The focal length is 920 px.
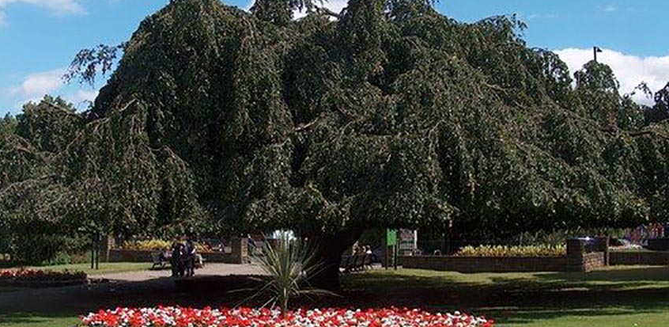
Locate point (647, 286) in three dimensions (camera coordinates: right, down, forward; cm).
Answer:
(829, 325, 2445)

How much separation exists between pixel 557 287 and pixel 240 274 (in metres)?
12.2

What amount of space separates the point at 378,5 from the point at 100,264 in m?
26.8

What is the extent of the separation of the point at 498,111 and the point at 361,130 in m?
2.68

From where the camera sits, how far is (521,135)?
17967mm

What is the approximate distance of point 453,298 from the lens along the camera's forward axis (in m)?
21.3

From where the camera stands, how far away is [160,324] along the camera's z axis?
45.2 feet

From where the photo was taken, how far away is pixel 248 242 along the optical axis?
38.8 metres

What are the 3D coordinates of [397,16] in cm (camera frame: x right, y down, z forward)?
(146, -341, 2138)

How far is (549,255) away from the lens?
33370 millimetres

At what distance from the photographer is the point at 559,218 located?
59.8ft

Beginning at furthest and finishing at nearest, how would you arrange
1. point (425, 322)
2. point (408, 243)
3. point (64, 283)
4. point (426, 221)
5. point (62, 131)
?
point (408, 243)
point (64, 283)
point (62, 131)
point (426, 221)
point (425, 322)

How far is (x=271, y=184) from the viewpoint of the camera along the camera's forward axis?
17116 millimetres

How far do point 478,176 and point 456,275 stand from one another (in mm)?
16024

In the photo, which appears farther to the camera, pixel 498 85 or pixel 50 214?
pixel 498 85

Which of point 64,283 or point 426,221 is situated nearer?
point 426,221

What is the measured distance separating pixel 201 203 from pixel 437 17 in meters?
6.78

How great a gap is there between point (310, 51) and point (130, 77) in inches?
150

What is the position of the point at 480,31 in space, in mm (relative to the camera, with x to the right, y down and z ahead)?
(3381, -3060, 21359)

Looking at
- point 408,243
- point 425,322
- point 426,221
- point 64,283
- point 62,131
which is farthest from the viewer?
point 408,243

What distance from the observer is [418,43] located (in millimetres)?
19627

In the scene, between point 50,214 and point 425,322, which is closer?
point 425,322

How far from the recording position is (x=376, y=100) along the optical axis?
18.4 meters
